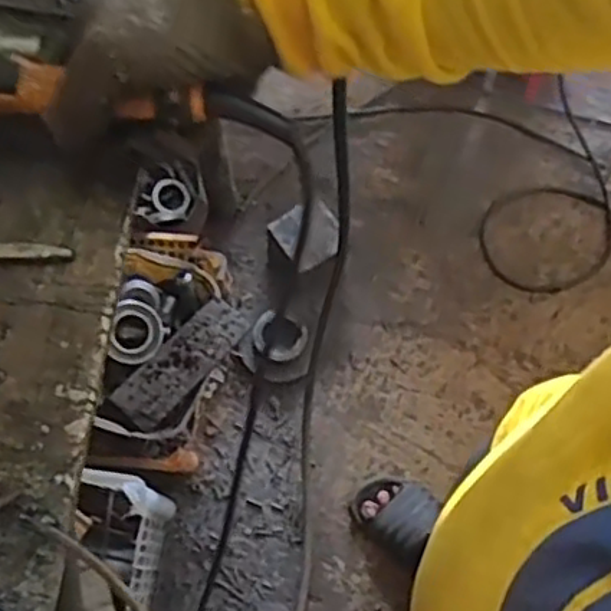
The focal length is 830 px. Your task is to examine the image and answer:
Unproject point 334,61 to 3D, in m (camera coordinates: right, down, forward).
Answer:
(0.014, -0.119, 0.410)

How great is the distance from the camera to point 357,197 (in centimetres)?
145.2

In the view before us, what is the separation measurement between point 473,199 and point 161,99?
1.12 m

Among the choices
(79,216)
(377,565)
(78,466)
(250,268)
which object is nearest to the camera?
(78,466)

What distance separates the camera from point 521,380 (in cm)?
135.2

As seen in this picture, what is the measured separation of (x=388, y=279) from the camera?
4.422 ft

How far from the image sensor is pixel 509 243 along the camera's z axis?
1.40 metres

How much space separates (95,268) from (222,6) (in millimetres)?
156

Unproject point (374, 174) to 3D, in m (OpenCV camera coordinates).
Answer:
(0.119, -0.226, 1.450)

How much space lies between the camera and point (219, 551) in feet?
4.09

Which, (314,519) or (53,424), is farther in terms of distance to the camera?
(314,519)

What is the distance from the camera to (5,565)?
1.312 ft

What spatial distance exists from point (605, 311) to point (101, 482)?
862 mm

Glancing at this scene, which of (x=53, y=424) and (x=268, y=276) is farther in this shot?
(x=268, y=276)

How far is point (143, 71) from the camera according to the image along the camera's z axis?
39.6 cm

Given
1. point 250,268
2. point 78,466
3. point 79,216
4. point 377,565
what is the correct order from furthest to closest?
point 250,268 → point 377,565 → point 79,216 → point 78,466

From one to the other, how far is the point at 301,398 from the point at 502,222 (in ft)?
1.60

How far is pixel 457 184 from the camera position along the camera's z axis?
145.8 centimetres

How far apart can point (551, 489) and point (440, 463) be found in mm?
993

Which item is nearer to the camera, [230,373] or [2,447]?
[2,447]

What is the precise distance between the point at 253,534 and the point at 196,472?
0.425 ft

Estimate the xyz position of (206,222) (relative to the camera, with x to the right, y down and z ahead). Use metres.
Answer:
(-0.163, -0.137, 1.364)

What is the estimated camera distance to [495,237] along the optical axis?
4.576 feet
